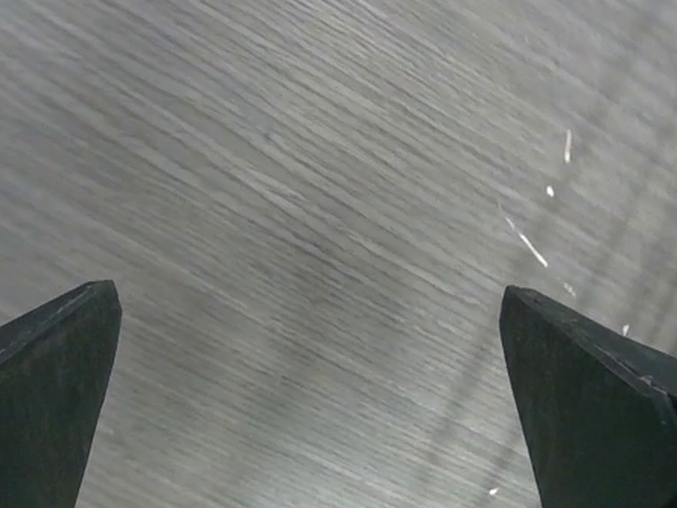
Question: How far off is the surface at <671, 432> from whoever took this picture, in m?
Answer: The depth is 0.083 m.

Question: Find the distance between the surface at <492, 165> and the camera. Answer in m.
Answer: 0.223 m.

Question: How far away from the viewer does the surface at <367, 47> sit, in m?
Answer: Somewhere near 0.214 m.

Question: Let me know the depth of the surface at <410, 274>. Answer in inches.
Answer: Approximately 8.4 in.

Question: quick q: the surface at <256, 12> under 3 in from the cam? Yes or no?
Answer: No.

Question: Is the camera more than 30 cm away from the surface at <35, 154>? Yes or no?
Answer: No.

